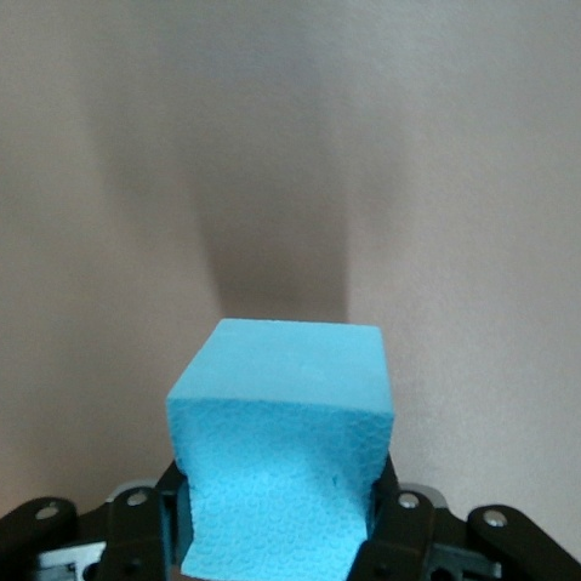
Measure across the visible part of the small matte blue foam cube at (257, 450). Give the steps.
Real span ≈ 5.6 cm
Opposite edges: (175, 450), (387, 450)
Span in the image = 387 - 175 = 212 px
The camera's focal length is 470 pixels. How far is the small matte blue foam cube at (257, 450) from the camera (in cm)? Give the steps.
Distance from the camera = focal length · real span / span in the image = 470 · 5.6 / 212 = 12.4 cm
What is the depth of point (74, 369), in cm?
26.1
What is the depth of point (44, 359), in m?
0.26
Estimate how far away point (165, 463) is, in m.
0.27
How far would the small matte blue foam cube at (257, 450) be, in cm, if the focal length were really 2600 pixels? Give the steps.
Distance from the camera = focal length · real span / span in the image = 2600 · 5.6 / 212 = 68.7 cm
